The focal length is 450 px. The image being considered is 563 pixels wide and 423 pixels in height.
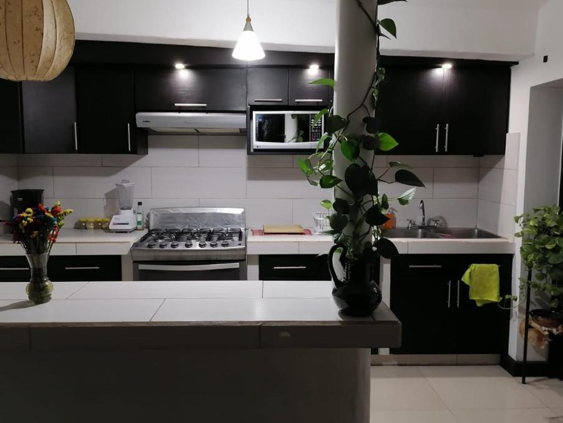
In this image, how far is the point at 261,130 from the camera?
10.6ft

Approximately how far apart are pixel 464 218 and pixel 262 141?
6.08ft

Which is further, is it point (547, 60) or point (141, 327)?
point (547, 60)

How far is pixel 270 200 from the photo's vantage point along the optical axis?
371cm

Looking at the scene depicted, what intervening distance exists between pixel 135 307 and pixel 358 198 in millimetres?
891

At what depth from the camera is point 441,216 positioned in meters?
3.80

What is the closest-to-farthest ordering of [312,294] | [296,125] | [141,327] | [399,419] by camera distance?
1. [141,327]
2. [312,294]
3. [399,419]
4. [296,125]

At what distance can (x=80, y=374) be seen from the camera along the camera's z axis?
5.32 ft

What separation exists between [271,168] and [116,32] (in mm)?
1506

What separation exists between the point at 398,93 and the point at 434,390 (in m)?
2.08

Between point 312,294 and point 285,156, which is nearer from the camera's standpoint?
point 312,294

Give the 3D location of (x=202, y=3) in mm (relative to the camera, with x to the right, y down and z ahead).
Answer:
(-510, -1351, 2887)

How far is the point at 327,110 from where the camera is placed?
1.55 m

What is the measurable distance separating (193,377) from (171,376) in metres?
0.08

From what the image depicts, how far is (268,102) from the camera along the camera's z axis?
3.23 meters

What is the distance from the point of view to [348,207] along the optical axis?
4.95ft

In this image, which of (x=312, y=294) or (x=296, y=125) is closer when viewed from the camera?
(x=312, y=294)

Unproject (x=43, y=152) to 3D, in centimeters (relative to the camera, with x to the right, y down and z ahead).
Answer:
(-166, -41, 310)

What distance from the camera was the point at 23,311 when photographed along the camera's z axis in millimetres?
1585

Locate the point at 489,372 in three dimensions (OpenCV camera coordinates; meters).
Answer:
(1.50, 1.16, 3.32)

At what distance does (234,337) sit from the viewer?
1.52 meters

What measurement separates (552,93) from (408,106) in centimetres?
93

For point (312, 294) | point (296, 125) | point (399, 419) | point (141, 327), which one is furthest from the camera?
point (296, 125)
